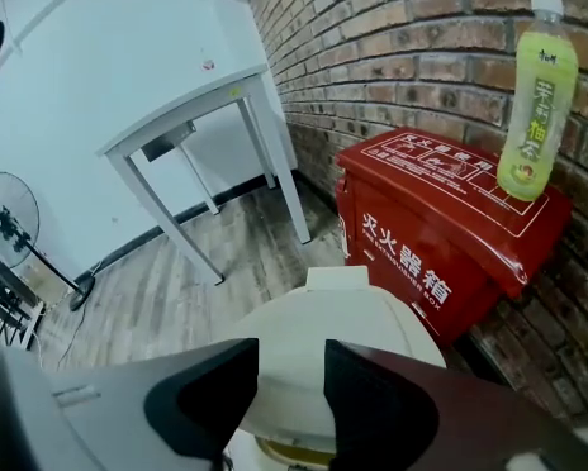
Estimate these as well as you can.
The distance from the camera to the point at 287,100 is 995 mm.
The camera is separated from the red fire-extinguisher box at 446,236 by 180 mm.
Depth-wise, the point at 408,282 exceeds the point at 368,372 by 236 mm.
The z-distance from the camera to the point at 198,95 is 452 mm.
Depth-wise, of the point at 303,148 and the point at 240,262, the nearer is the point at 240,262.
The point at 238,242 sits 1099 mm from the camera.
The distance of the point at 303,148 from the red fire-extinguisher box at 446,236 is about 1089 mm.
